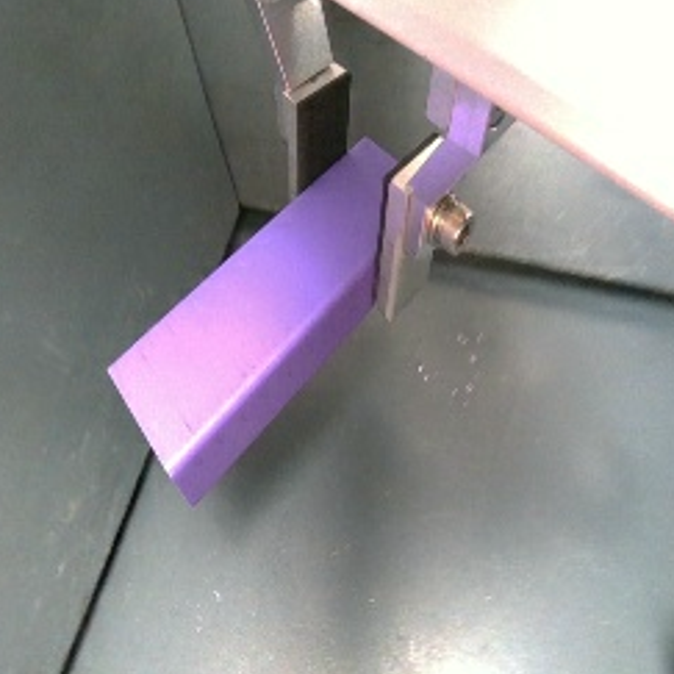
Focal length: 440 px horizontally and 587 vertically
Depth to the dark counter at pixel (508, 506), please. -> 17.7 centimetres.
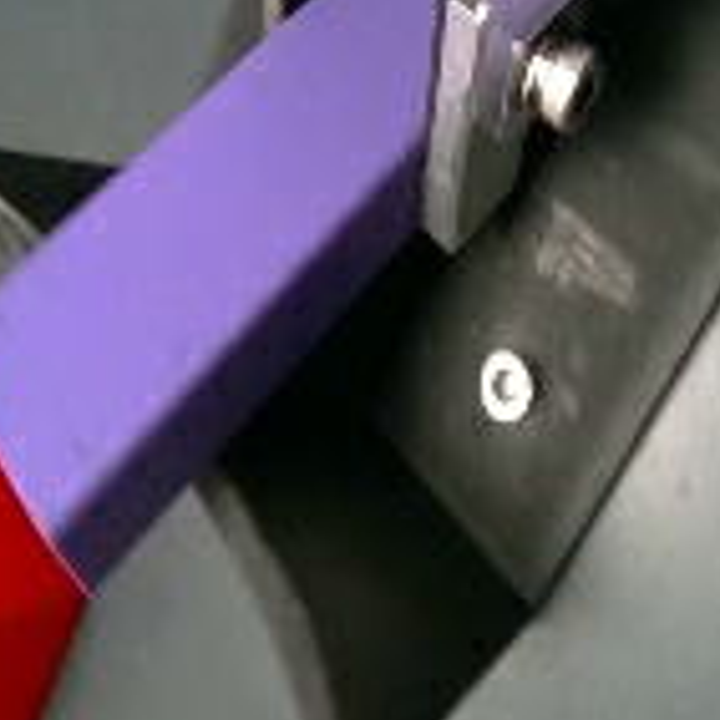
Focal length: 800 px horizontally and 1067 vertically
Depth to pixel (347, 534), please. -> 14.0 centimetres.
